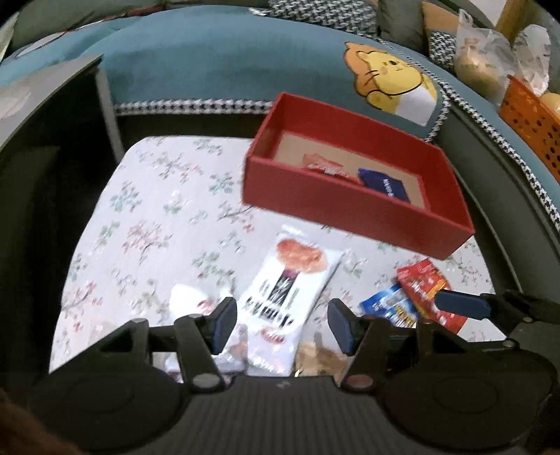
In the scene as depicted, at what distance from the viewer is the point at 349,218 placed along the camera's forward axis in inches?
11.29

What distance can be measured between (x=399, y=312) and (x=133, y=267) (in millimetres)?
276

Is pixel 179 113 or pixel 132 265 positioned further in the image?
pixel 179 113

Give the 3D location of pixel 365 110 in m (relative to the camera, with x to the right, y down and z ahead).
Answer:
(0.159, -0.255, 0.443)

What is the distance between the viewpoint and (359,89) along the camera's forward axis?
407 millimetres

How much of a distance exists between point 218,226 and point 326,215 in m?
0.120

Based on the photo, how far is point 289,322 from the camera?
0.215 meters

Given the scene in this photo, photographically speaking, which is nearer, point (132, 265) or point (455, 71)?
point (132, 265)

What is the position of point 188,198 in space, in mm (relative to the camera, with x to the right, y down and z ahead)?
(-111, -52, 292)

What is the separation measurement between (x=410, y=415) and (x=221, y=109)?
1.475ft

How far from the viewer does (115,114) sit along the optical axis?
1.205 feet

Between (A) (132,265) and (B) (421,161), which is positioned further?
(B) (421,161)

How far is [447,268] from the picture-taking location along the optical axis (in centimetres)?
30.8

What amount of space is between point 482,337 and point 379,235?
0.210 metres

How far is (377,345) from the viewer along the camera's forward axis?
77mm

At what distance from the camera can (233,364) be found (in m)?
0.199

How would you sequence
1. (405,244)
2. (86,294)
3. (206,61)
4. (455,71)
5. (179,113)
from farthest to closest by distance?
(455,71) → (179,113) → (206,61) → (405,244) → (86,294)

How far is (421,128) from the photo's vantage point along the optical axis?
47.6cm

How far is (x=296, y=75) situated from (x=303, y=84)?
0.022 m

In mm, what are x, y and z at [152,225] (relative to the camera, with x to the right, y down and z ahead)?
(-145, -19, 265)

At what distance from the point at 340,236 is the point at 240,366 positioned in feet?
0.598

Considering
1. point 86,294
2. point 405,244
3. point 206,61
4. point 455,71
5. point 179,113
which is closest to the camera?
point 86,294

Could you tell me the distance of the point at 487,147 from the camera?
38.4 centimetres
